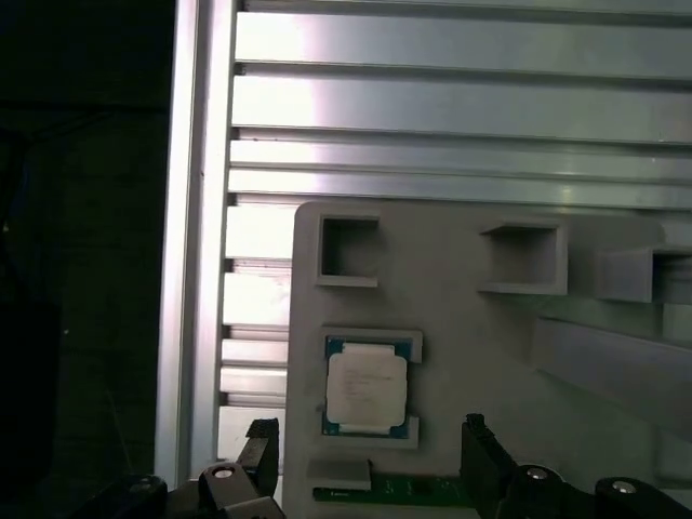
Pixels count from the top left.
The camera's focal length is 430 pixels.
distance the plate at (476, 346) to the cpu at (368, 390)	6.8 cm.
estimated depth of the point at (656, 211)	25.8 cm.
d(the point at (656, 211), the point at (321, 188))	20.4 cm.
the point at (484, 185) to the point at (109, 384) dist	113.1 cm.
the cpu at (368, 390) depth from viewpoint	23.4 cm.
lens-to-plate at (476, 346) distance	24.8 cm.
